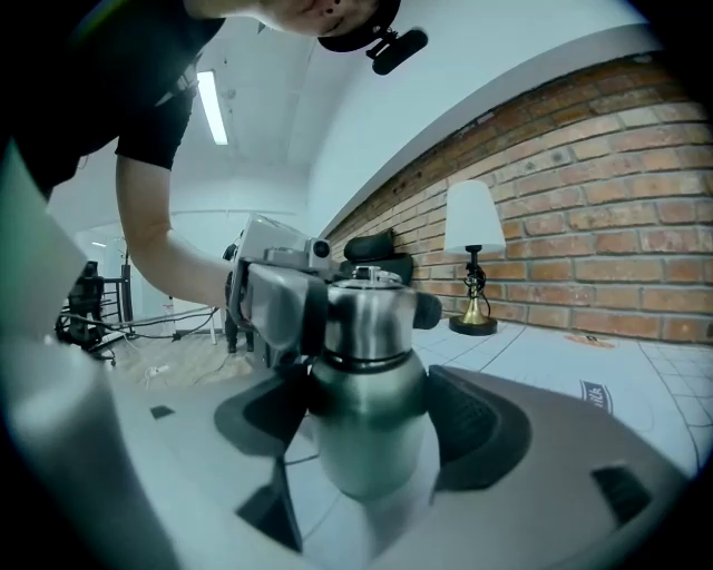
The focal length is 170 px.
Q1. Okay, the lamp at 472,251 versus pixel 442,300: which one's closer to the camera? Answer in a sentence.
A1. That would be the lamp at 472,251.

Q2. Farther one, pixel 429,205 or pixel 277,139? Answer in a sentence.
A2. Pixel 277,139 is farther.

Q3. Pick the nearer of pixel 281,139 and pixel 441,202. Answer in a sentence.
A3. Pixel 441,202 is closest.

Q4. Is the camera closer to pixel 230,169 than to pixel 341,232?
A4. No

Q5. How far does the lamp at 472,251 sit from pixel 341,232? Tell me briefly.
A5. ~5.0 feet

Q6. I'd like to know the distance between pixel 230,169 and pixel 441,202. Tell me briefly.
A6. About 14.1 feet, straight-line.

